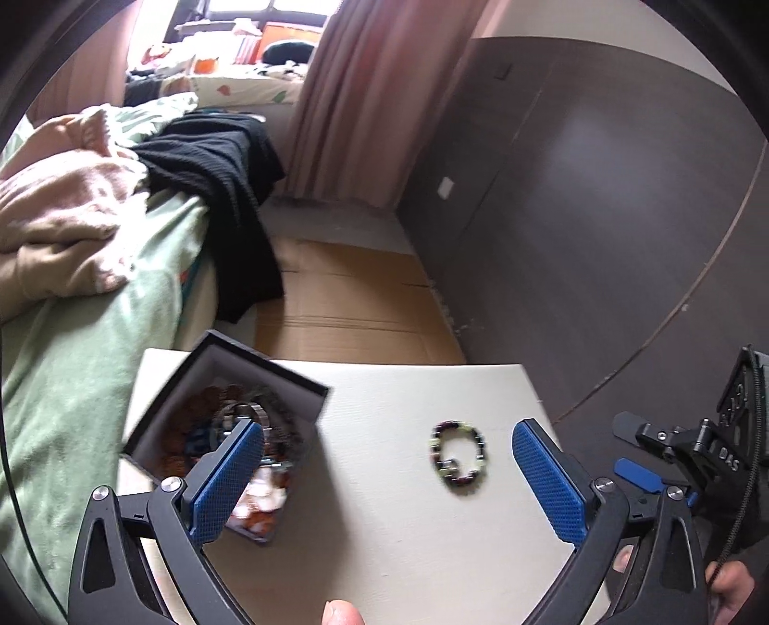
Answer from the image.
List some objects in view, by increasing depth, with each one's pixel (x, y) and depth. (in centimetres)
- black open box: [216, 358]; 20.3 cm
- beaded bracelet: [449, 469]; 24.2 cm
- black knitted cloth: [230, 161]; 54.7 cm
- brown cardboard sheet: [341, 303]; 100.5 cm

